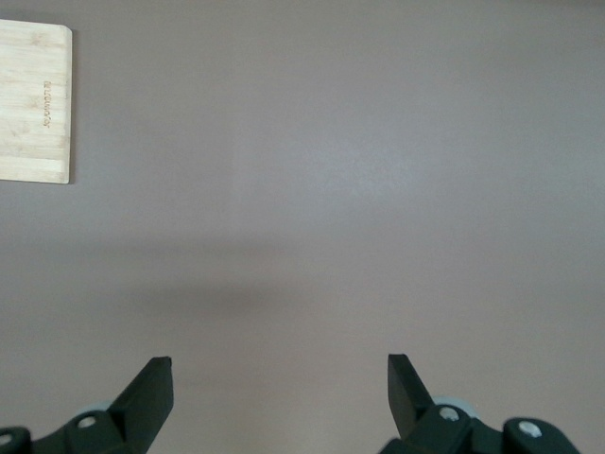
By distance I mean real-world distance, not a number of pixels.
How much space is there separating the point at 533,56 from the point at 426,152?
0.753 ft

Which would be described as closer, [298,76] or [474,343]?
[298,76]

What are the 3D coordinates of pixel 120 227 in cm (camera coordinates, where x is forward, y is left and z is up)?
(59.2, 30.0, 0.2)

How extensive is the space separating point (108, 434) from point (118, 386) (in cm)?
61.2

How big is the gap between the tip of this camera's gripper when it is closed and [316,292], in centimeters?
44.6

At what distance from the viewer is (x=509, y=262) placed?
1.997ft

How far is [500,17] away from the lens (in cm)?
57.6

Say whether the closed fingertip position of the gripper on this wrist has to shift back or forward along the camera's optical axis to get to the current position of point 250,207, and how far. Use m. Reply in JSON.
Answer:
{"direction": "forward", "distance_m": 0.430}

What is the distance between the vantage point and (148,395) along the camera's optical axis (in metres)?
0.13

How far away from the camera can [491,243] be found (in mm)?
605

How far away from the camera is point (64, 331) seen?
0.60 m

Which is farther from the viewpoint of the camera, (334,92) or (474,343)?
(474,343)

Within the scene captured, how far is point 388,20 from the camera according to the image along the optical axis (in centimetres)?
57.4

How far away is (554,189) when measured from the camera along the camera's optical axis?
600mm

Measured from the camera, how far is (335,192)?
594 millimetres

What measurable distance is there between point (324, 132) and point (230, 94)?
0.16 metres

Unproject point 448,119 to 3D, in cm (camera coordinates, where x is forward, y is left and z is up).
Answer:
(58.8, -23.2, 17.6)

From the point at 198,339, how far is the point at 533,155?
0.63 meters

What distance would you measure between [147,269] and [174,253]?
0.170 feet

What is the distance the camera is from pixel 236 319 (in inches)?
23.91

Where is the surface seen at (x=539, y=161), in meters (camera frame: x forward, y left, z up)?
(0.596, -0.385, 0.110)

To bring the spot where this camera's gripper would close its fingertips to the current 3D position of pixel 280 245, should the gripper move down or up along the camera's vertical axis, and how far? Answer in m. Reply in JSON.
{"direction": "up", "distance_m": 0.032}

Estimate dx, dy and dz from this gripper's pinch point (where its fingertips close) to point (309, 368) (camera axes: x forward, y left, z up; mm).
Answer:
(453, -19, -177)

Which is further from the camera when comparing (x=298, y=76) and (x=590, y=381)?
(x=590, y=381)

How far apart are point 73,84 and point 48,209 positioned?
0.20m
